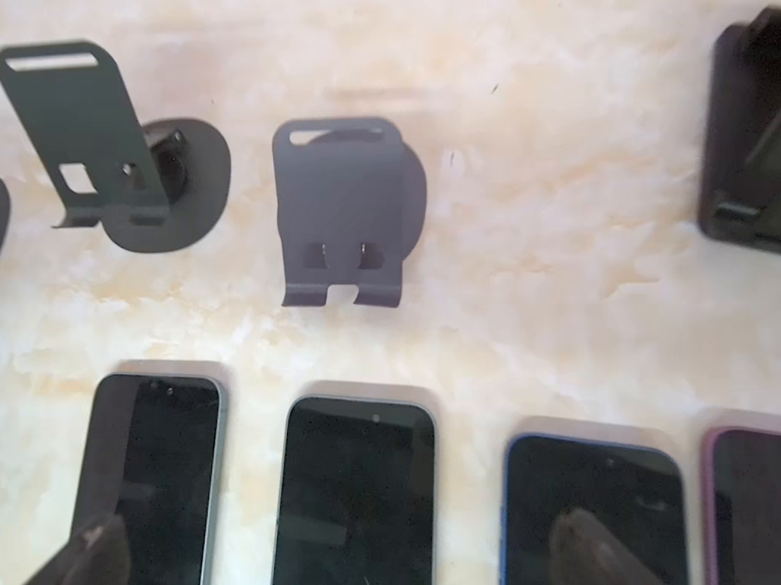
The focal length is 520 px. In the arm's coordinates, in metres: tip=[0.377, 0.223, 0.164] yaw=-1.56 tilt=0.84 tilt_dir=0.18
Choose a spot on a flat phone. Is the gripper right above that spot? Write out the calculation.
Flat phone: at (352, 546)
Going straight down, the gripper lands at: (391, 492)
Offset right in the picture ≈ -0.018 m
Offset up in the picture ≈ -0.021 m
Picture right, in the arm's axes = (cos(yaw), sin(yaw)) = (cos(-1.56), sin(-1.56)) = (0.011, -1.000)
Picture up, in the arm's axes = (-sin(yaw), cos(yaw)) = (1.000, 0.011)
Move = offset right × picture right + offset up × picture up = -0.018 × (0.011, -1.000) + (-0.021) × (1.000, 0.011) = (-0.021, 0.018) m
Goal = tip + move = (0.377, 0.223) + (-0.021, 0.018) = (0.356, 0.241) m
Length of the move = √((-0.021)² + 0.018²) = 0.028 m
Lined up (within 0.02 m)? 0.028 ≥ 0.02, so no
